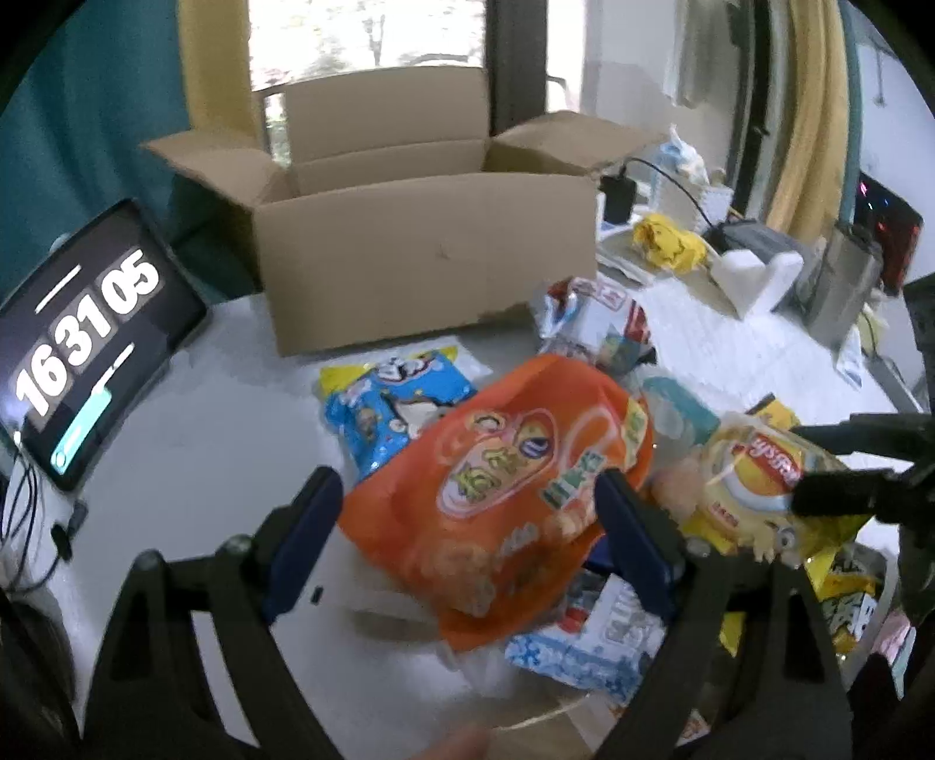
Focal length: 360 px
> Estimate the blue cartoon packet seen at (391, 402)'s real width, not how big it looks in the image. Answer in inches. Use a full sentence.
A grasp on the blue cartoon packet seen at (391, 402) requires a jaw opening of about 3.2 in.
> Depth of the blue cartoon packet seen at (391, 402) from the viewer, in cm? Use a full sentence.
The z-distance from the camera to the blue cartoon packet seen at (391, 402) is 19.0 cm.
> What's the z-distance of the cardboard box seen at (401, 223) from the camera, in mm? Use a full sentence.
The cardboard box seen at (401, 223) lies at roughly 214 mm from the camera.
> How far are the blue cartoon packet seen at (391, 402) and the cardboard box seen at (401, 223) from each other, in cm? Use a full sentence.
The direct distance between the blue cartoon packet seen at (391, 402) and the cardboard box seen at (401, 223) works out to 11.6 cm.
